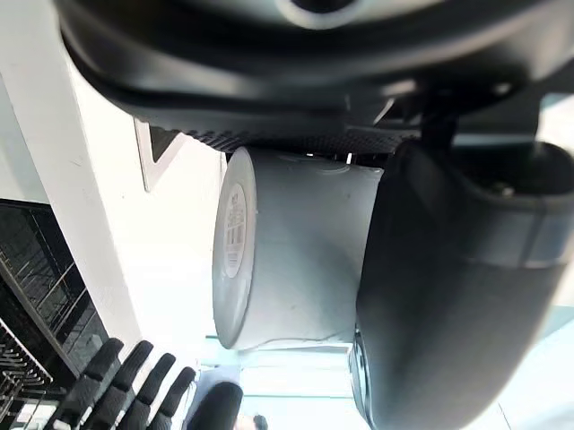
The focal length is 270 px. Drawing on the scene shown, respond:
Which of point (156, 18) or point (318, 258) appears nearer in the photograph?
point (156, 18)

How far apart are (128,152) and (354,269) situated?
0.766 ft

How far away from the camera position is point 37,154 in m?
0.17

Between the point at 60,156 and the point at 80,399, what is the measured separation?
0.553 ft

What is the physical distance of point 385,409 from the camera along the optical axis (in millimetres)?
69

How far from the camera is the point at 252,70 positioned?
4.6 cm

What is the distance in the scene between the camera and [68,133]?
0.17 metres

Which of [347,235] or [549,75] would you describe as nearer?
[549,75]

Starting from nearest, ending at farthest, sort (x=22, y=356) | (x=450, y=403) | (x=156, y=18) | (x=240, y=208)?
(x=156, y=18)
(x=450, y=403)
(x=240, y=208)
(x=22, y=356)

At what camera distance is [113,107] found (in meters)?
0.19

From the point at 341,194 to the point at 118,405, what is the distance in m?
0.23

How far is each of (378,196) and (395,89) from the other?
2.4cm

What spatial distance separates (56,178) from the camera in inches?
7.21

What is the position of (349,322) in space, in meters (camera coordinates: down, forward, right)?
(0.027, 0.078, 0.014)

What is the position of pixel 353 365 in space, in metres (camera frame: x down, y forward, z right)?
(0.041, 0.080, 0.016)

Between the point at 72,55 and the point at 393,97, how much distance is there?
60 mm

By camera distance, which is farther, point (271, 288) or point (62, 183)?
point (62, 183)

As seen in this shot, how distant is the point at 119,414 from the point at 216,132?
227mm

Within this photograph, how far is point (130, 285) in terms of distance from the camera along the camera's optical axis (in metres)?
0.27

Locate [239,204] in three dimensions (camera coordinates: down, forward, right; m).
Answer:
(-0.008, 0.086, -0.019)

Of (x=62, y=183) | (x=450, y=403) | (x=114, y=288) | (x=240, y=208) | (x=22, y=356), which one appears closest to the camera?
(x=450, y=403)

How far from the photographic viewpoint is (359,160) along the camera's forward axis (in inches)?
4.03

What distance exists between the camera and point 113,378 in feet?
0.68
